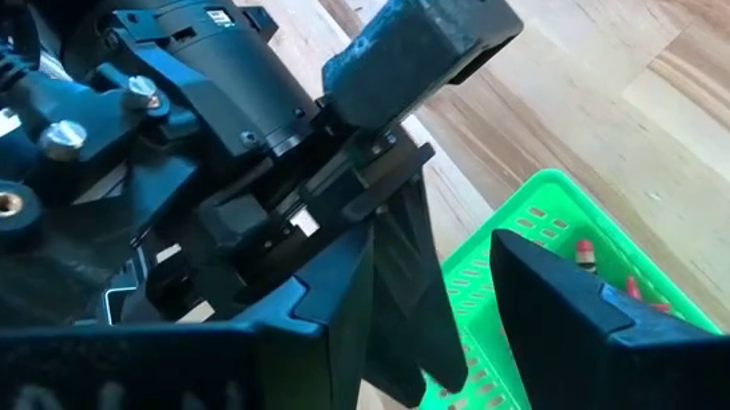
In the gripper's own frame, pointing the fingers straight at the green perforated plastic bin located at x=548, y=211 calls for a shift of 5.4 cm right and 2.9 cm down.
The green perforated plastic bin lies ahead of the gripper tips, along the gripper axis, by 7.8 cm.
